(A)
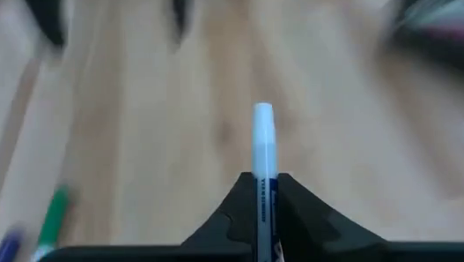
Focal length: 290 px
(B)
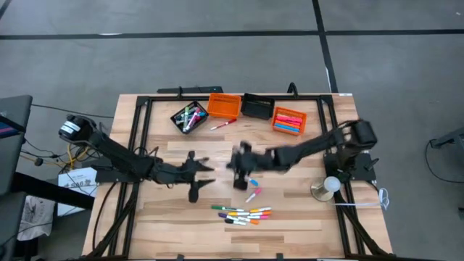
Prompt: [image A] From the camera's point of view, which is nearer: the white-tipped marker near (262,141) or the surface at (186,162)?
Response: white-tipped marker near (262,141)

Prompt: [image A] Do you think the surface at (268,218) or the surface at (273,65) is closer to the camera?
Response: surface at (268,218)

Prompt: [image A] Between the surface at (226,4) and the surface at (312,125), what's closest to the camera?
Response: surface at (312,125)

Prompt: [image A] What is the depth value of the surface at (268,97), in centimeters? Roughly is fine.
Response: 28

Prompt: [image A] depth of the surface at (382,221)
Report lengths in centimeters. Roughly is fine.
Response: 22

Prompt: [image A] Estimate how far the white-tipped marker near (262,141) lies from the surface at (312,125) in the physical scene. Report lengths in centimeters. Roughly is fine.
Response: 17

